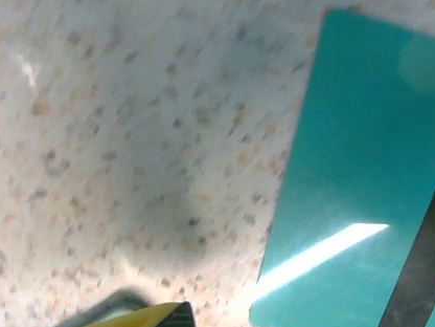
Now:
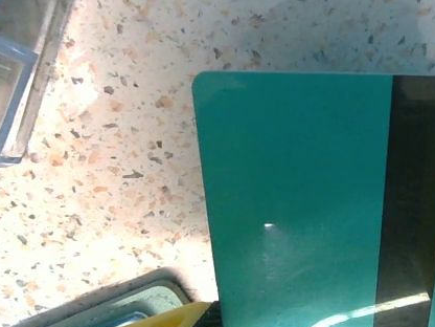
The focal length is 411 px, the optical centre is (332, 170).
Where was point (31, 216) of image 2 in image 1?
out of view
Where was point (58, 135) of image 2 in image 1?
out of view
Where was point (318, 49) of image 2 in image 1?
[177, 10]
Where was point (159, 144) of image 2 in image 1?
[51, 156]
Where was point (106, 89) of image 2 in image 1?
out of view
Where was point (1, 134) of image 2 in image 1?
out of view
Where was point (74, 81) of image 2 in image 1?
out of view
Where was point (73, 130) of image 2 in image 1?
out of view
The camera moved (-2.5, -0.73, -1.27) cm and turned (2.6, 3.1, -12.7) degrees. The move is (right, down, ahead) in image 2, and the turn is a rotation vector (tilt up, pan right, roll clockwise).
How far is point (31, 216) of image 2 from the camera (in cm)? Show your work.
Match in image 1: out of view, so can't triangulate
Estimated depth ~ 11.4 cm
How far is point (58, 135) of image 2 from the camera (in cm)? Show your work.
Match in image 1: out of view, so can't triangulate
Estimated depth ~ 10.5 cm
